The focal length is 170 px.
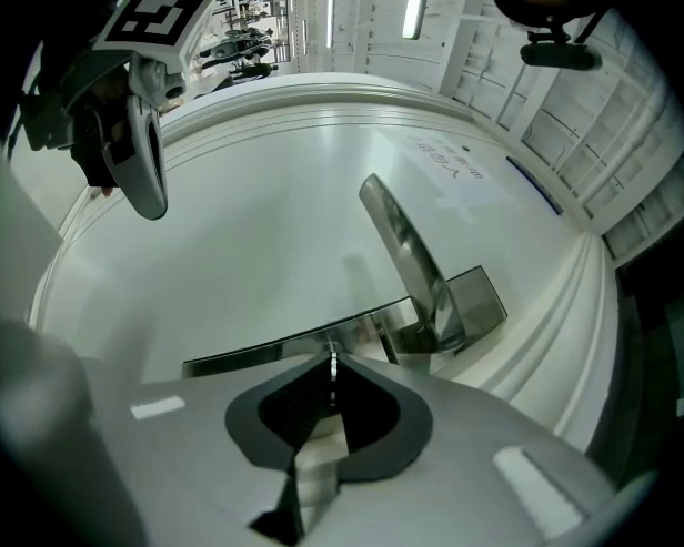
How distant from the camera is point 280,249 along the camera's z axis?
16.9 centimetres

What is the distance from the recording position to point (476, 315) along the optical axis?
14.1cm

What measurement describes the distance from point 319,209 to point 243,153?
24.2 cm

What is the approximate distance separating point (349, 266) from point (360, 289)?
0.082ft

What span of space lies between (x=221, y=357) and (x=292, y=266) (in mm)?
106

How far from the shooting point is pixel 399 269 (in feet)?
0.332

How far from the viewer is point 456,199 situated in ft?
0.743

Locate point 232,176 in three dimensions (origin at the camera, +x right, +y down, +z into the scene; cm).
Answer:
(-18.2, -16.1, 22.6)

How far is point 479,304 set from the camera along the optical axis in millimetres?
147

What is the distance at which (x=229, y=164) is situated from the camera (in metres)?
0.245

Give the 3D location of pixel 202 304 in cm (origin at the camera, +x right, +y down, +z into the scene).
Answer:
(-13.8, 3.1, 13.7)

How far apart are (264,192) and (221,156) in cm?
20.1

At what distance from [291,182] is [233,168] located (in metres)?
0.136

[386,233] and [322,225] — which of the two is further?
[322,225]

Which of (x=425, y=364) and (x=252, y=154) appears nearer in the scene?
(x=425, y=364)

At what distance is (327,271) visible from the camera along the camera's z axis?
160 mm

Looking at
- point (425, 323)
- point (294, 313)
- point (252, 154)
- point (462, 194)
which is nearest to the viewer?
point (425, 323)

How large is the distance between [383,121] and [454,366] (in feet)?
1.881

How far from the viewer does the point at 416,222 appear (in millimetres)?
195

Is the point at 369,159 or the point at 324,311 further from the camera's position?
the point at 369,159

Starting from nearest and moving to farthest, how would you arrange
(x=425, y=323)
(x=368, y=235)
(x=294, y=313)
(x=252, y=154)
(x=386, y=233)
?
1. (x=425, y=323)
2. (x=386, y=233)
3. (x=294, y=313)
4. (x=368, y=235)
5. (x=252, y=154)

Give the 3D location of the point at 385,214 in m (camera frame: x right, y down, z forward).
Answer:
(0.029, -0.039, 0.106)

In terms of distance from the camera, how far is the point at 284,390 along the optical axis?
0.063 metres
